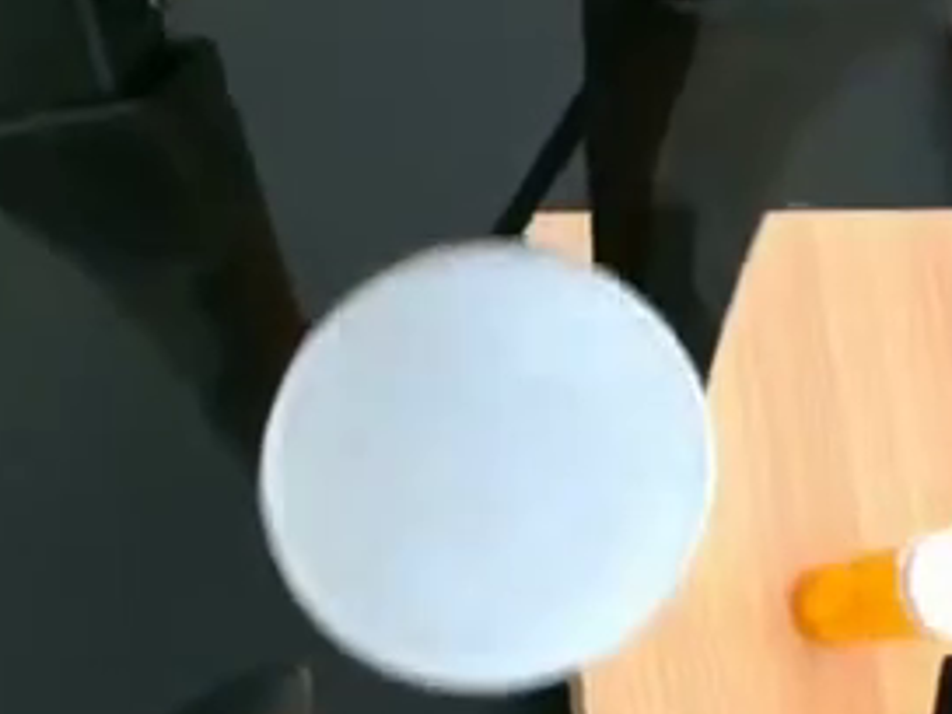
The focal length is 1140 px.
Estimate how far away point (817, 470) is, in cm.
32.6
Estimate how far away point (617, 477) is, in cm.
11.2
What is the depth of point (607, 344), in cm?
10.8
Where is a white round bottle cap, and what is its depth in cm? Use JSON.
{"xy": [488, 425], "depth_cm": 10.9}
